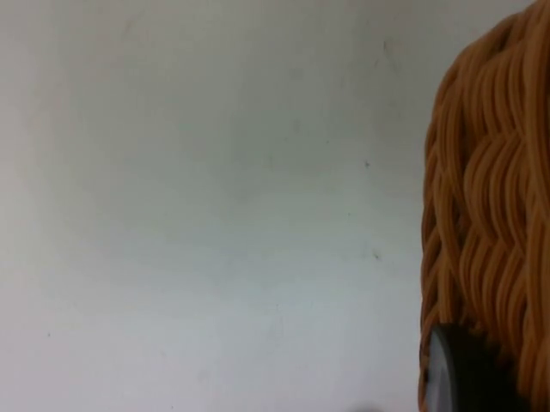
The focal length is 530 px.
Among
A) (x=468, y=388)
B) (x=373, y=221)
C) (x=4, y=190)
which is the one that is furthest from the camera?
(x=373, y=221)

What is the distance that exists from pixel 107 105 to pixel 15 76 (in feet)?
0.133

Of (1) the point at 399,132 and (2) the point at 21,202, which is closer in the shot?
(2) the point at 21,202

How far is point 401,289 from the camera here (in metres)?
0.347

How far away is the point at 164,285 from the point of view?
0.277 metres

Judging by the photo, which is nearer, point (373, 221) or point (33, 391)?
point (33, 391)

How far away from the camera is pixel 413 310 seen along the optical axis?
35.3 cm

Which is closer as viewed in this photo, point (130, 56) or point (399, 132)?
point (130, 56)

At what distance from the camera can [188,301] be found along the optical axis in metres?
0.284

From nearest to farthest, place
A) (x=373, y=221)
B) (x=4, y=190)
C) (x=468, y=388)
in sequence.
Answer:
(x=468, y=388), (x=4, y=190), (x=373, y=221)

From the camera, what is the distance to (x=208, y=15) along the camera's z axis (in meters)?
0.272

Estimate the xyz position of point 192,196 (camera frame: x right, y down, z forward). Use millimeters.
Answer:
(-46, -10, 278)

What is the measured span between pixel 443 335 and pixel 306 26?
0.220m

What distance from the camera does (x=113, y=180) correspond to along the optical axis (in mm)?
260

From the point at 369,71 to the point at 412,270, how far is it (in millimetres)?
131

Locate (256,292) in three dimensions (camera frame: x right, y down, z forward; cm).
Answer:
(-1.2, 4.4, 30.1)

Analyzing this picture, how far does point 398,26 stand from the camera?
0.325m

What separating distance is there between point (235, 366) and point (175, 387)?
0.035m

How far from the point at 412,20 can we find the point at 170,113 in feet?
0.543

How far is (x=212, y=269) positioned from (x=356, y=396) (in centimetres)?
13.3

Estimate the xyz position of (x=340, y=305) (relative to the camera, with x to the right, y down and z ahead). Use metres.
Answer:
(0.039, 0.056, 0.328)

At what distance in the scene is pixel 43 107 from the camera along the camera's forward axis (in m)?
0.244

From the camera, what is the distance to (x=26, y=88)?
240 millimetres
